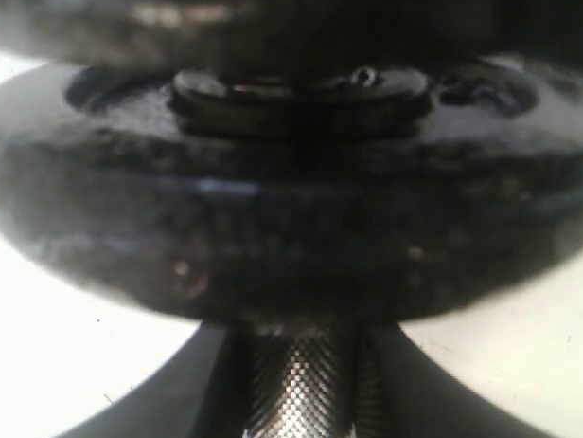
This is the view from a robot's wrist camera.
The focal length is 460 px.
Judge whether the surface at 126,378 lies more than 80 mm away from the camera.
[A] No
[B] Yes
[B]
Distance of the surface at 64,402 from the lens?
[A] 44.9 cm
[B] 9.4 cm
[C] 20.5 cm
[C]
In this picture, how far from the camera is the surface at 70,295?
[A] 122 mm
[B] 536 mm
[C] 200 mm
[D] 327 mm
[C]
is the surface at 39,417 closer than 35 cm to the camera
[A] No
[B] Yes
[B]
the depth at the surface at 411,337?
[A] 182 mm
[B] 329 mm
[A]
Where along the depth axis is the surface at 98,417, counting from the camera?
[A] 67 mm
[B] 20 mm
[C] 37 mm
[A]
